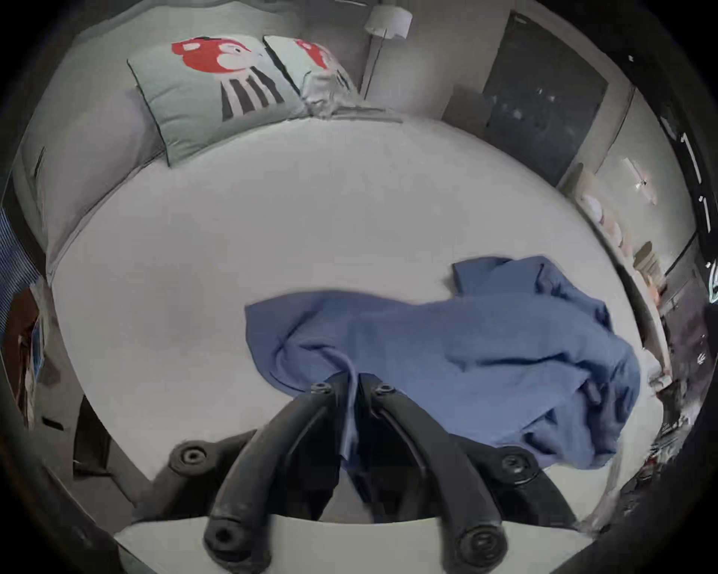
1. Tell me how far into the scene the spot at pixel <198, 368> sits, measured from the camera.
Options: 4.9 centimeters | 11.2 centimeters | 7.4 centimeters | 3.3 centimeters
11.2 centimeters
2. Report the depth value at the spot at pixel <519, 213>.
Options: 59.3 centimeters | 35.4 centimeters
35.4 centimeters
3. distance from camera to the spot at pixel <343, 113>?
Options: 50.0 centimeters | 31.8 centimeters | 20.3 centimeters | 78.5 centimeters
50.0 centimeters
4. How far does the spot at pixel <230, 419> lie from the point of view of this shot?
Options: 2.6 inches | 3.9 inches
3.9 inches
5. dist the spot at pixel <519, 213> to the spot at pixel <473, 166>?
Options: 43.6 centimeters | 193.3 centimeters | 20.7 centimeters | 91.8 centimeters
20.7 centimeters
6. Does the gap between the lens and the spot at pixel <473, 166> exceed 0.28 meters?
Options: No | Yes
Yes
